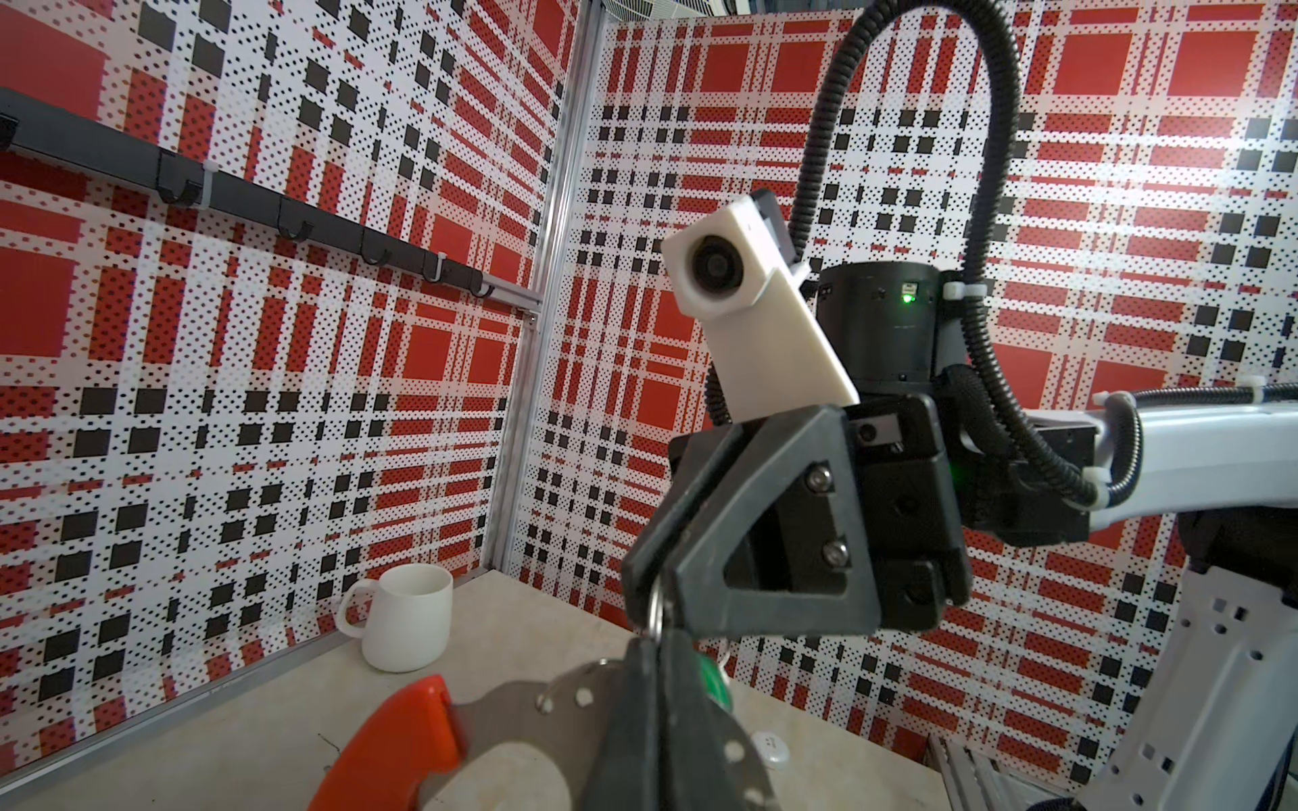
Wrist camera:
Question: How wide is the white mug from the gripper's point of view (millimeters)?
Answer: 148

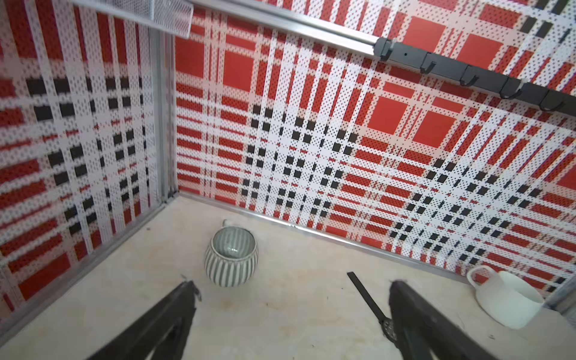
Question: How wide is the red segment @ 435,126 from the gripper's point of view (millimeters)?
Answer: 65

